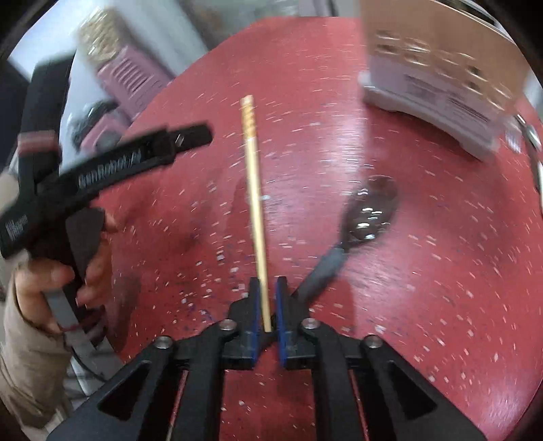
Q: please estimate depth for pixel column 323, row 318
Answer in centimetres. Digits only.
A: 11.3
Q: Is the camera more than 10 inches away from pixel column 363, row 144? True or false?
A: false
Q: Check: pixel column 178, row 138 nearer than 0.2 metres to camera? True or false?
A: true
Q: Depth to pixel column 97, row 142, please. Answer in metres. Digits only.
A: 0.930
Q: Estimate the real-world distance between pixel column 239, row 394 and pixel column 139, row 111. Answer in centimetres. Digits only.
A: 149.4
